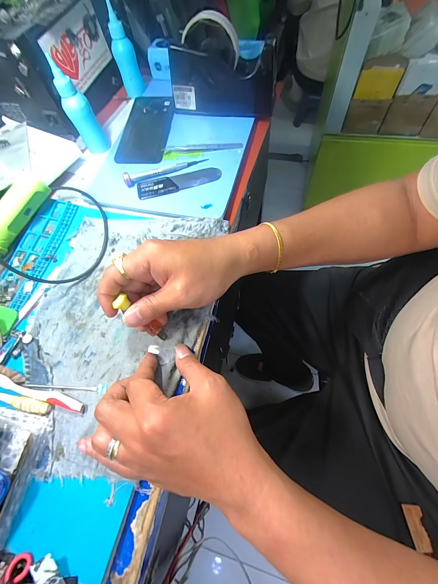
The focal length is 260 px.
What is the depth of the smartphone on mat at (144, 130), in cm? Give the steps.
Opposite edges: (156, 97), (136, 163)
Actual size across the line of sight ≈ 11.2 cm
Size in pixels = √((156 - 136)² + (163 - 97)²) = 69 px
Distance from the camera = focal length · actual size / size in pixels = 260 · 11.2 / 69 = 42.2 cm
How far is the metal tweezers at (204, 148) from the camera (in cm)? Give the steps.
Opposite edges: (165, 149), (242, 146)
Actual size across the line of sight ≈ 11.6 cm
Size in pixels = √((242 - 165)² + (149 - 146)²) = 77 px
Distance from the camera = focal length · actual size / size in pixels = 260 · 11.6 / 77 = 39.2 cm
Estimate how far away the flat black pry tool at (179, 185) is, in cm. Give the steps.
Opposite edges: (137, 193), (221, 172)
Actual size across the line of sight ≈ 12.2 cm
Size in pixels = √((221 - 137)² + (193 - 172)²) = 87 px
Distance from the camera = focal length · actual size / size in pixels = 260 · 12.2 / 87 = 36.5 cm
